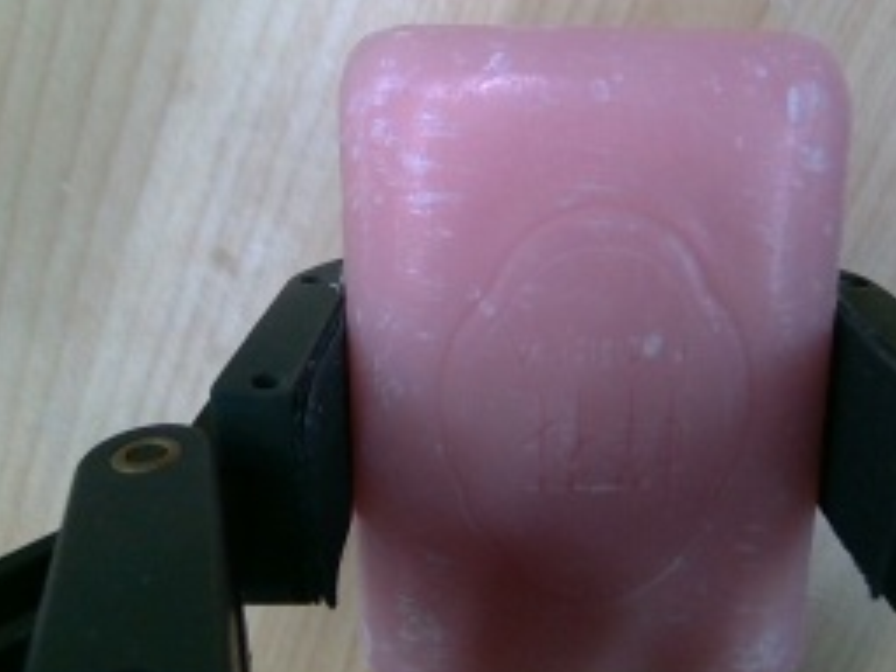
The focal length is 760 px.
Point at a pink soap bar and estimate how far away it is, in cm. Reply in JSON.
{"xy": [593, 173], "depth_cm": 6.6}
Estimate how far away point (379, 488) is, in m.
0.074
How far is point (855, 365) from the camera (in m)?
0.072
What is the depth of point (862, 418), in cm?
7.1
